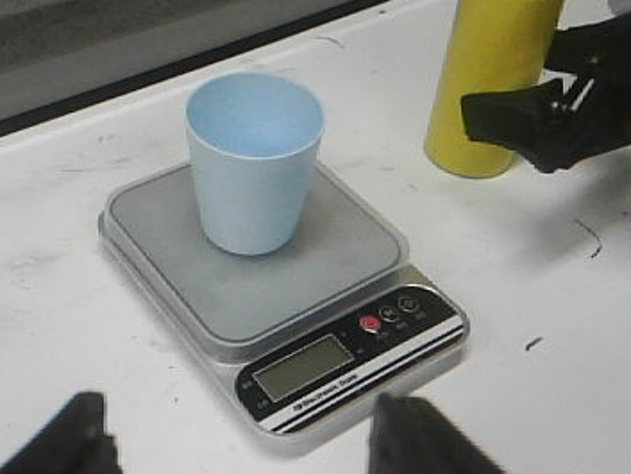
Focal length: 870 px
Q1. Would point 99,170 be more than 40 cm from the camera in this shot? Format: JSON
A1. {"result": true}

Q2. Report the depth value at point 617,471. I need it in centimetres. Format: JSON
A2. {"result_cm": 46.4}

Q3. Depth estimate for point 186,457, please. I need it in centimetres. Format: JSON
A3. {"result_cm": 44.3}

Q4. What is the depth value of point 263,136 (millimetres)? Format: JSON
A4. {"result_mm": 502}

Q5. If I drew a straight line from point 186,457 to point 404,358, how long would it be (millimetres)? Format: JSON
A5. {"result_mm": 128}

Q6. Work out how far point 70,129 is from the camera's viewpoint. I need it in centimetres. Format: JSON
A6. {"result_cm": 63.2}

